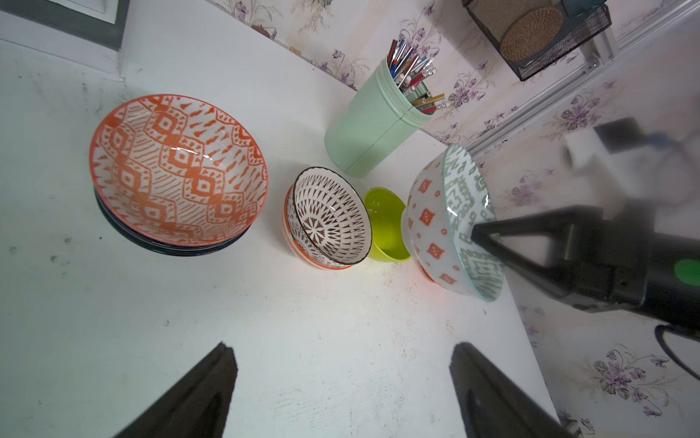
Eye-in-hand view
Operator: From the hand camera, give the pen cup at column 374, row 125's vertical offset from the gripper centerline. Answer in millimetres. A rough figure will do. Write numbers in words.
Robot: Up: thirty-eight millimetres.
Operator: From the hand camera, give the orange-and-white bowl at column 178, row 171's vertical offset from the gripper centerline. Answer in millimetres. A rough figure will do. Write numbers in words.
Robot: Up: twenty-one millimetres.
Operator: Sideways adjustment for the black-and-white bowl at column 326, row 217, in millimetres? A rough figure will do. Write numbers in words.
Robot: Left: twenty-five millimetres.
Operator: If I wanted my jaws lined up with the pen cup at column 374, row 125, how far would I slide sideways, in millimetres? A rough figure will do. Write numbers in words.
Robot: Right: forty-one millimetres.
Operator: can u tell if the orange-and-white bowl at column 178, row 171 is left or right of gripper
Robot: Left.
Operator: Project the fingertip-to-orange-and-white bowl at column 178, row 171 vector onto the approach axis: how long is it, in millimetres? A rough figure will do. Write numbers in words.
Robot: One hundred fifty-seven millimetres.
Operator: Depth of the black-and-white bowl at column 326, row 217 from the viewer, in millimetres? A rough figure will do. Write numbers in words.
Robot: Three hundred twenty-three millimetres.
